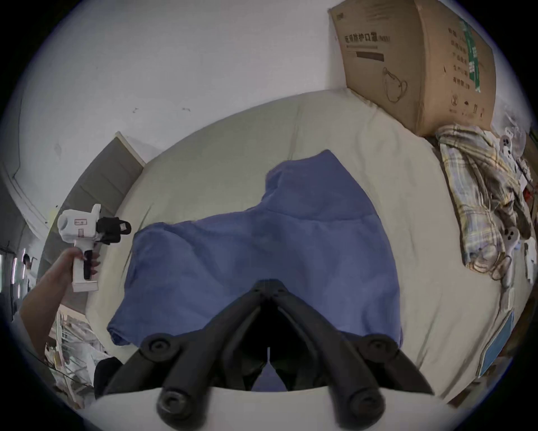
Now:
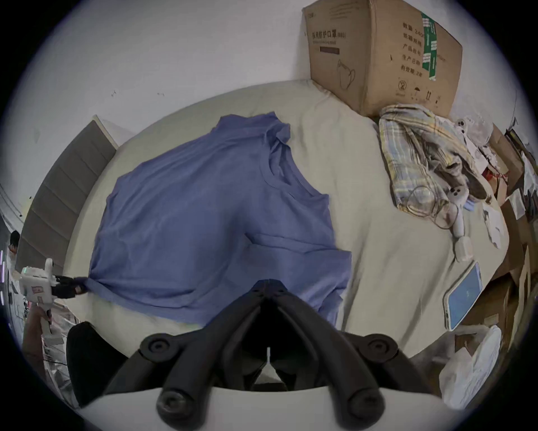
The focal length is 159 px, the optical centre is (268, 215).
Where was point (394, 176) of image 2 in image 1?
[465, 227]
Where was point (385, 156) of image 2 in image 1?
[455, 197]
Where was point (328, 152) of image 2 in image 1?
[400, 195]
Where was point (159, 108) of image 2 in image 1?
[186, 124]
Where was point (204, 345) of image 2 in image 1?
on the gripper
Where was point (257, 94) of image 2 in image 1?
[294, 108]
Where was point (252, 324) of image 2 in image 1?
on the gripper
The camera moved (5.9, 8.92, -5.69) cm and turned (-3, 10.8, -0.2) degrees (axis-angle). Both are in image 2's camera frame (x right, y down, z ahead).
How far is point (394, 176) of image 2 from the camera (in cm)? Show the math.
Match in image 1: (465, 227)
Lens distortion: too large to triangulate
Depth ≈ 24.2 cm
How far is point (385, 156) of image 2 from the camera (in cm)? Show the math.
Match in image 1: (455, 197)
Lens distortion: too large to triangulate
Depth ≈ 27.4 cm
